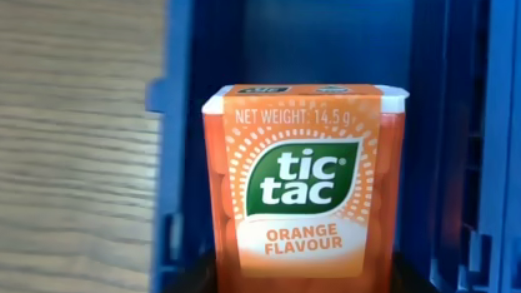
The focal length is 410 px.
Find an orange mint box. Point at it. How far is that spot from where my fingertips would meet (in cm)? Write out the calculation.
Where the fingertips would meet: at (298, 274), depth ≈ 9.7 cm
Orange mint box: at (305, 210), depth ≈ 8.0 cm
Ahead = object depth − fingertip depth = 8.0 − 9.7 = -1.7 cm
Right of the fingertips ≈ 0.1 cm
Down from the fingertips ≈ -1.9 cm
Straight-line distance = √(ahead² + right² + down²) = √((-1.7)² + 0.1² + (-1.9)²) = 2.6 cm
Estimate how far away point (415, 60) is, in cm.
18.8
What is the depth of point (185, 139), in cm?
11.6
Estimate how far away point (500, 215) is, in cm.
11.6
